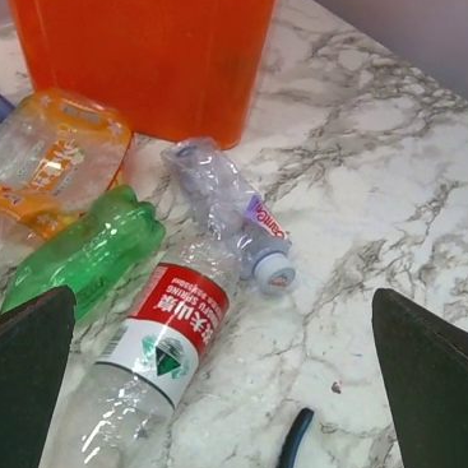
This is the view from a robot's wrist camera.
- How far should I advance the hand so its fingertips are level with the green bottle, in m? Number only.
= 0.144
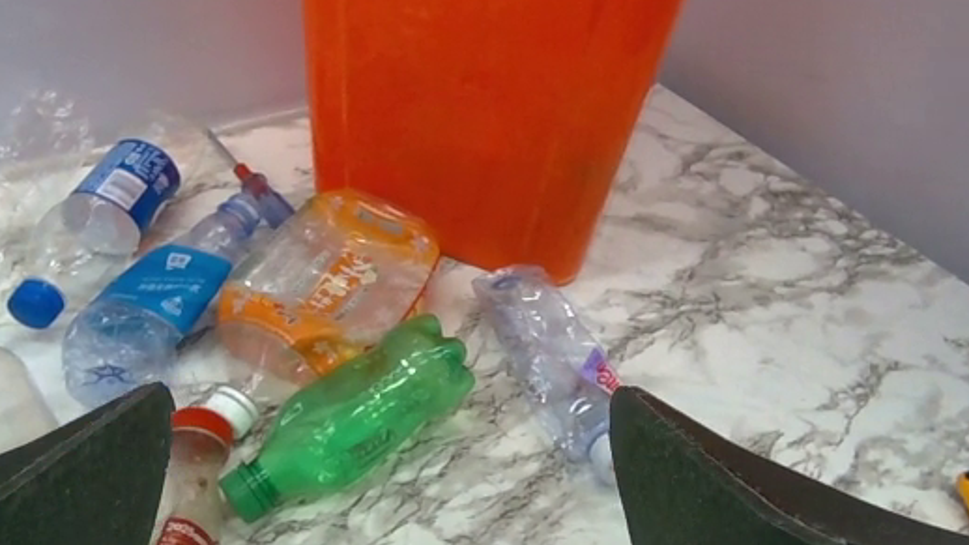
- How far should I advance the hand so its fingertips are level with the green bottle at (x=335, y=431), in m? Number only.
= 0.128
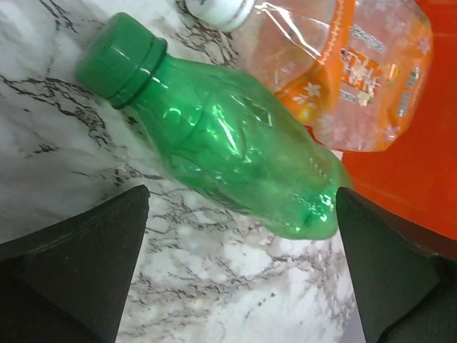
- How far should I advance the hand so its fingertips are level with the orange bin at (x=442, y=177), in m? Number only.
= 0.080
